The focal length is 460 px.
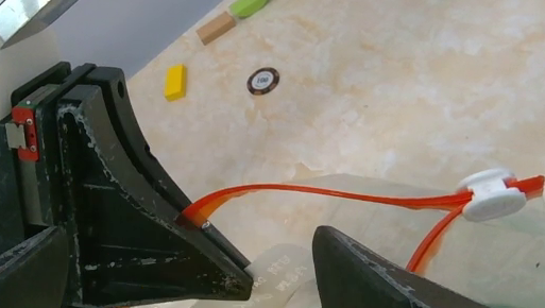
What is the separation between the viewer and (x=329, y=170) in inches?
17.98

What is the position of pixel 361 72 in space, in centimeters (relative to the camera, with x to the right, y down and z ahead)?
(9.2, -8.5, 50.9)

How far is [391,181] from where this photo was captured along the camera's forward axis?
430 mm

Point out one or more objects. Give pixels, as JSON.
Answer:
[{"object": "small white slider", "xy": [494, 197]}]

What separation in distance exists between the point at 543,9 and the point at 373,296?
468 mm

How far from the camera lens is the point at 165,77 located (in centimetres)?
62.3

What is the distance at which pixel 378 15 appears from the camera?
0.55 metres

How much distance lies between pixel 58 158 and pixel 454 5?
1.537 feet

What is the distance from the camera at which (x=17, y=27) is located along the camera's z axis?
14.0 centimetres

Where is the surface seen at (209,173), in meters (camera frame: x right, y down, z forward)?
(-0.070, 0.022, 0.505)

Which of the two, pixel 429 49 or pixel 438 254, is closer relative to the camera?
pixel 438 254

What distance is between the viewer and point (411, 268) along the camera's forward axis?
1.236 ft

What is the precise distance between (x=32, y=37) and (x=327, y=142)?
34.8 cm

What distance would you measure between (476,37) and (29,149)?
0.45 m

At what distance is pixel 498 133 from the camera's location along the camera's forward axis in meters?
0.42

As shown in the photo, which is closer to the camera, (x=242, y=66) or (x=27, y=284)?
(x=27, y=284)

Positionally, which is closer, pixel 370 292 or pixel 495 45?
pixel 370 292

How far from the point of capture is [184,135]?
21.68 inches
